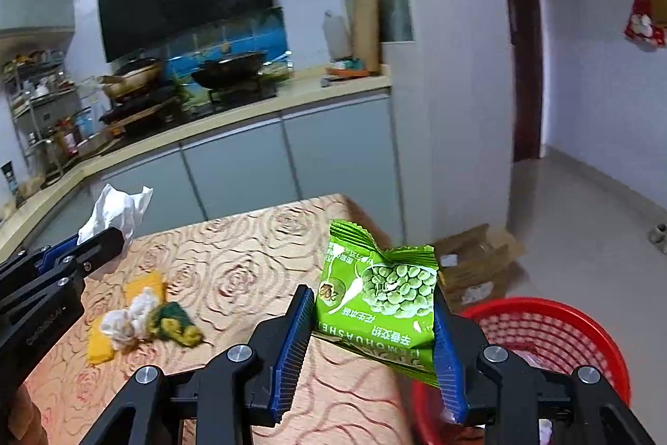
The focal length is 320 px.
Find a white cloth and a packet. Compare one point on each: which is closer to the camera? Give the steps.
White cloth: pixel (120, 210), depth ≈ 15.8 cm
Packet: pixel (375, 297), depth ≈ 10.9 cm
Comparison: 10.9 < 15.8
Answer: packet
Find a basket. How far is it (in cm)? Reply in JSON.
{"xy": [552, 330], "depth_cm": 29.3}
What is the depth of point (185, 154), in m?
0.95
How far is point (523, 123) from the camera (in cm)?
199.9
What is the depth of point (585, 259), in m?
1.21
